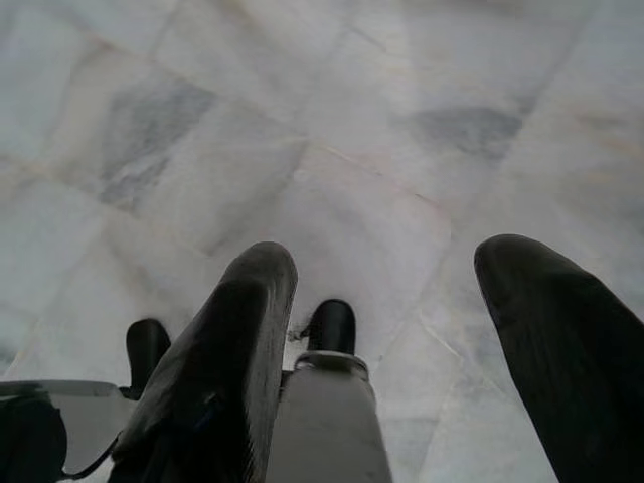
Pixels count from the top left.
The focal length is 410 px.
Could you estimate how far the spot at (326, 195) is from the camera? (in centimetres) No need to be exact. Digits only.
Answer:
65
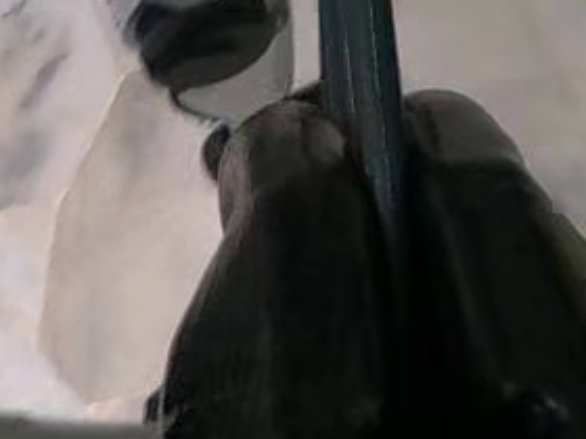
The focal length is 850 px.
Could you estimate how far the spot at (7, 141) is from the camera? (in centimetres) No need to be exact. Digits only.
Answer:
94
